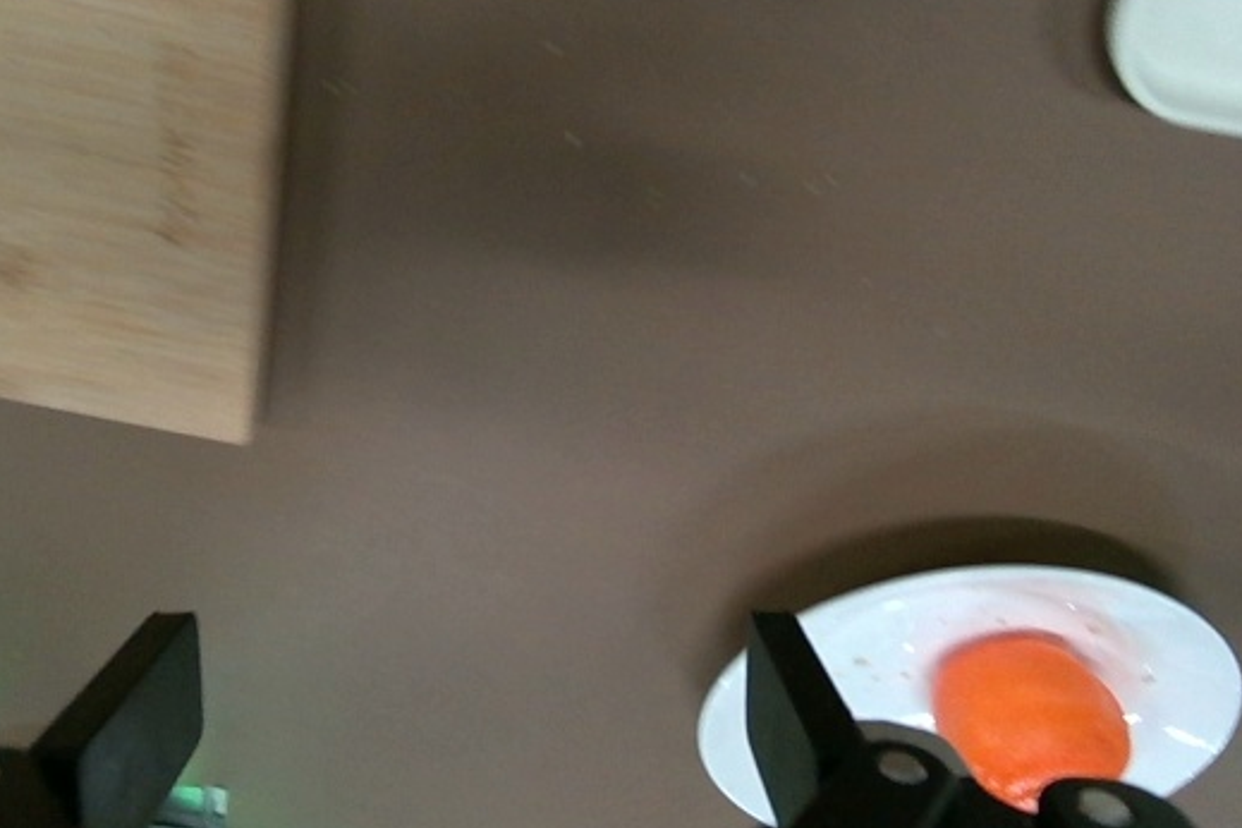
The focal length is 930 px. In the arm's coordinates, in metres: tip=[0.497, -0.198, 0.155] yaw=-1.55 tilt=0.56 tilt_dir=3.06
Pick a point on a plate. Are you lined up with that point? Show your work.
Plate: at (1173, 635)
Spot straight below the gripper: (527, 177)
Error right in the picture ≈ 0.259 m
Error up in the picture ≈ -0.193 m
Picture right, in the arm's axes = (cos(yaw), sin(yaw)) = (cos(-1.55), sin(-1.55)) = (0.021, -1.000)
Picture up, in the arm's axes = (-sin(yaw), cos(yaw)) = (1.000, 0.021)
Move = error right * picture right + error up * picture up = 0.259 * (0.021, -1.000) + (-0.193) * (1.000, 0.021) = (-0.188, -0.263) m
New position = tip + move = (0.497, -0.198) + (-0.188, -0.263) = (0.309, -0.461) m
Length of the move = sqrt((-0.188)^2 + (-0.263)^2) = 0.323 m
Lined up (within 0.02 m)? 0.323 >= 0.02, so no
